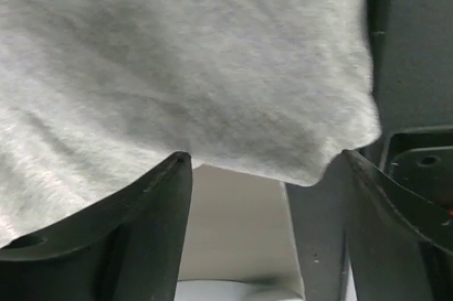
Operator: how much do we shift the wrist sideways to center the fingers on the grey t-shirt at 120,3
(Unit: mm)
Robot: left by 41 mm
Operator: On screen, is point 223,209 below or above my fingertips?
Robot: below
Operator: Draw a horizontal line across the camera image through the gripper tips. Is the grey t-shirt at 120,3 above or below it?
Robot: above
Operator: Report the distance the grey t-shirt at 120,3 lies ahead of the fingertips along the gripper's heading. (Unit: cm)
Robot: roughly 2.0 cm
